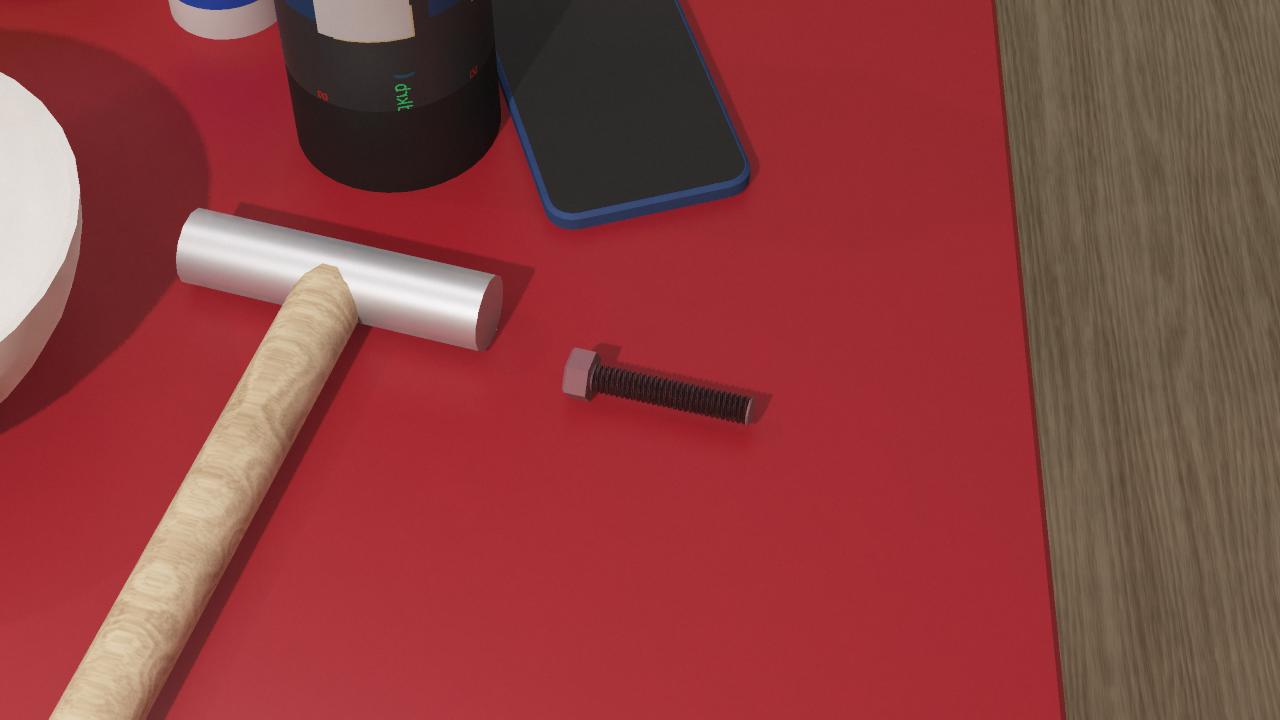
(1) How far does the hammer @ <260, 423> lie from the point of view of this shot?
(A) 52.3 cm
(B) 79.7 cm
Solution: B
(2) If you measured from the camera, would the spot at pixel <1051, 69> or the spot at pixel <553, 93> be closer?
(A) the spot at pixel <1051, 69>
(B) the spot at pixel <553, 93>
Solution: B
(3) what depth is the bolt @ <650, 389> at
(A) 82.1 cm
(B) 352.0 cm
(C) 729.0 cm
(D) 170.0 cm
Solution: A
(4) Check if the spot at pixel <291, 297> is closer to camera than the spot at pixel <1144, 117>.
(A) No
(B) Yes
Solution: B
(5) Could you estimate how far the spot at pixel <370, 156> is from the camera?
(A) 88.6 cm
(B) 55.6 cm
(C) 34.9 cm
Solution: A
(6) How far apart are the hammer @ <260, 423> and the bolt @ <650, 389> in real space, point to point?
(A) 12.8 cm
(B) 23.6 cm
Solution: A
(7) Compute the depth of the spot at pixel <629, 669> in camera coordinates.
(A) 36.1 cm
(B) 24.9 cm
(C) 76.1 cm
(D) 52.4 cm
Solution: C
